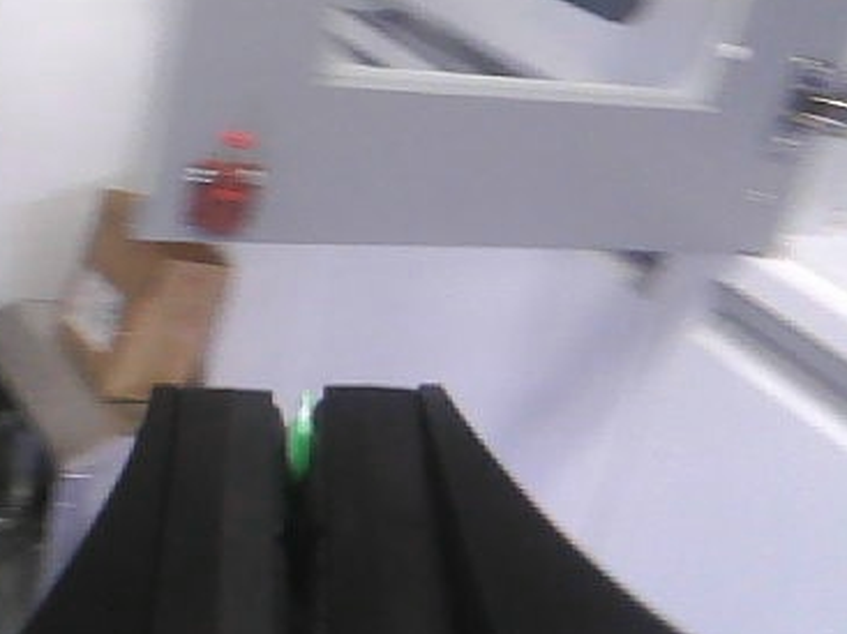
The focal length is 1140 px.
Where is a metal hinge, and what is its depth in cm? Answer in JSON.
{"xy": [838, 100], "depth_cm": 71.1}
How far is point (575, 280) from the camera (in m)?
0.87
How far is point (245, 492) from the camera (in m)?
0.10
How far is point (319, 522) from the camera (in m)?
0.10
